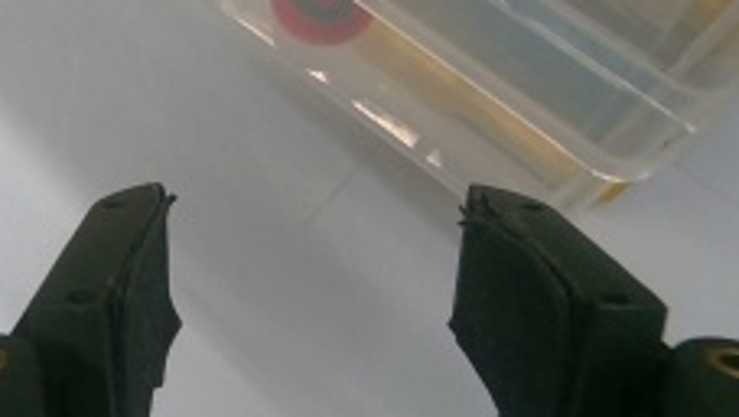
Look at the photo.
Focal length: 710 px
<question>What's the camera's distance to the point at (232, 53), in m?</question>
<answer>It's about 0.331 meters away.</answer>
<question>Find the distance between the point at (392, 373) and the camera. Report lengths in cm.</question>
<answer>28.6 centimeters or so.</answer>
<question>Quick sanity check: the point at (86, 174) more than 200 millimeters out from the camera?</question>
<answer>Yes.</answer>
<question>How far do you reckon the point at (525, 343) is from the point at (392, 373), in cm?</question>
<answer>roughly 20.3 centimeters</answer>
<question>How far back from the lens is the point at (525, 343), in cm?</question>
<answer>Somewhere near 9.0 centimeters.</answer>
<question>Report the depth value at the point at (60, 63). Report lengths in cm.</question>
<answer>Roughly 31.5 centimeters.</answer>
